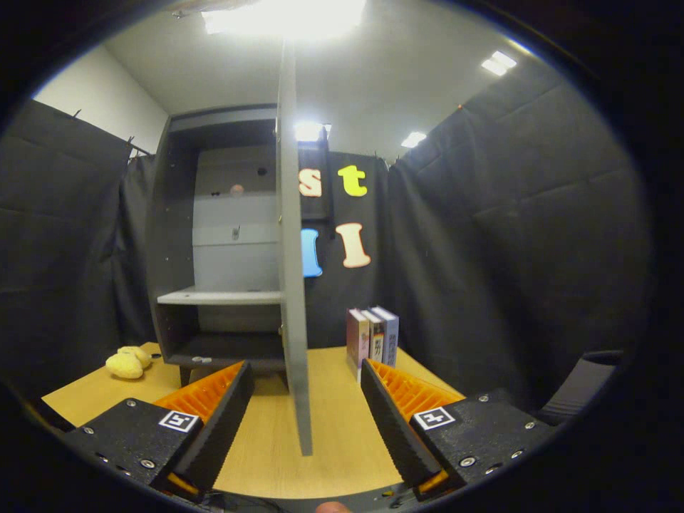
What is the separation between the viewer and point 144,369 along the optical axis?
1.549 feet

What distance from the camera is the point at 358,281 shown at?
123.3 centimetres

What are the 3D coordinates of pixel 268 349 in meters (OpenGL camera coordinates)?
(-0.193, -0.290, -0.565)

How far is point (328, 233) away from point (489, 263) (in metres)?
0.826

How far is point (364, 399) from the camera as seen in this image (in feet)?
1.634

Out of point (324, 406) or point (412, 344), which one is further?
point (412, 344)

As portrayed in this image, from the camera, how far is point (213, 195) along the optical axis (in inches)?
28.08

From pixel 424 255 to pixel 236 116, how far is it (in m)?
1.031

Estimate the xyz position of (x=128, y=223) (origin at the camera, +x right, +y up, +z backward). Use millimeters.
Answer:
(-1040, 209, -786)

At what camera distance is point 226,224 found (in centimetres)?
71.8

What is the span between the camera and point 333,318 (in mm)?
1149

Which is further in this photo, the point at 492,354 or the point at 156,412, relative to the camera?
the point at 492,354

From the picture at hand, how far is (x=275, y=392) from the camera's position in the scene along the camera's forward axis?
1.682 ft

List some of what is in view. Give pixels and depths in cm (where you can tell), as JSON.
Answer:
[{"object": "white shelf", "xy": [219, 297], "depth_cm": 47.5}, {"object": "wooden table", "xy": [340, 442]}, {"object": "tall grey cabinet", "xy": [183, 249], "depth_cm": 61.5}]

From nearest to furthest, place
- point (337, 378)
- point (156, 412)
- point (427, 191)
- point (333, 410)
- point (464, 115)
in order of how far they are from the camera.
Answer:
point (156, 412) < point (333, 410) < point (337, 378) < point (464, 115) < point (427, 191)

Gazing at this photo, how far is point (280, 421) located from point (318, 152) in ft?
5.090

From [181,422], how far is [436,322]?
3.496 feet

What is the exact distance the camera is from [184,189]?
61.1 cm
